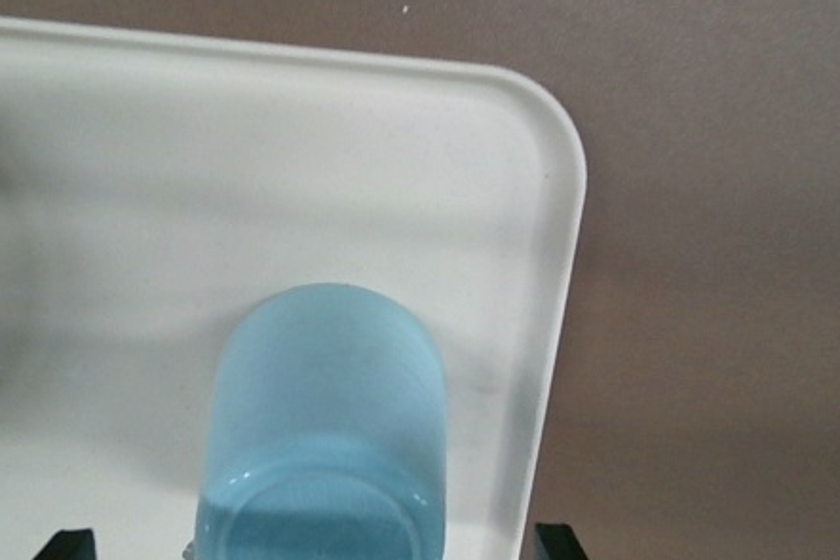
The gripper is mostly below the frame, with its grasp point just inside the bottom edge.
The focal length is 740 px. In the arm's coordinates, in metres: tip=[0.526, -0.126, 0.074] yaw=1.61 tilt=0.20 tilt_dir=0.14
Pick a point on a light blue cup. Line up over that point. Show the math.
Light blue cup: pixel (318, 530)
Going straight down, the gripper lands at: (318, 540)
Error right in the image ≈ 0.000 m
Error up in the image ≈ 0.009 m
Image right, in the arm's axes = (cos(yaw), sin(yaw)) = (cos(1.61), sin(1.61)) = (-0.039, 0.999)
Image up, in the arm's axes = (-sin(yaw), cos(yaw)) = (-0.999, -0.039)
Move = error right × image right + error up × image up = 0.000 × (-0.039, 0.999) + 0.009 × (-0.999, -0.039) = (-0.009, 0.000) m
Goal = tip + move = (0.526, -0.126) + (-0.009, 0.000) = (0.517, -0.126) m
Length of the move = √((-0.009)² + 0.000²) = 0.009 m
Already lined up (within 0.02 m)? 0.009 < 0.02, so yes
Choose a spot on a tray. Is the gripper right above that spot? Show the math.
Tray: pixel (107, 188)
Going straight down, the gripper lands at: (318, 540)
Error right in the image ≈ -0.063 m
Error up in the image ≈ 0.067 m
Image right, in the arm's axes = (cos(yaw), sin(yaw)) = (cos(1.61), sin(1.61)) = (-0.039, 0.999)
Image up, in the arm's axes = (-sin(yaw), cos(yaw)) = (-0.999, -0.039)
Move = error right × image right + error up × image up = -0.063 × (-0.039, 0.999) + 0.067 × (-0.999, -0.039) = (-0.064, -0.066) m
Goal = tip + move = (0.526, -0.126) + (-0.064, -0.066) = (0.462, -0.192) m
Length of the move = √((-0.064)² + (-0.066)²) = 0.092 m
Lined up (within 0.02 m)? 0.092 ≥ 0.02, so no
